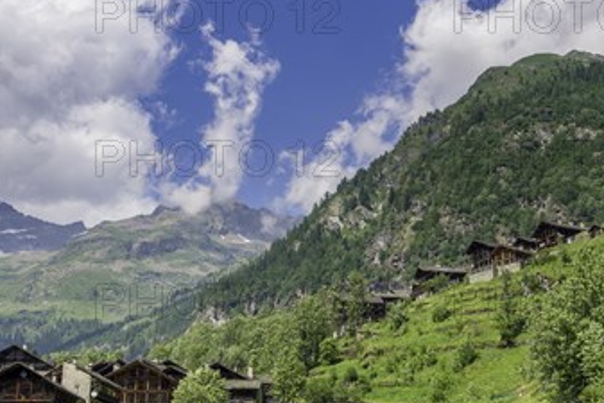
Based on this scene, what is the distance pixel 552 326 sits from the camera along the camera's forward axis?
2523 inches

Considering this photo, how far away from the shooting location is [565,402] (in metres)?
65.9

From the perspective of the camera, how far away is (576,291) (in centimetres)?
6591

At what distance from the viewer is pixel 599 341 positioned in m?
50.8

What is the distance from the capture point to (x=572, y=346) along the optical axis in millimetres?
59408
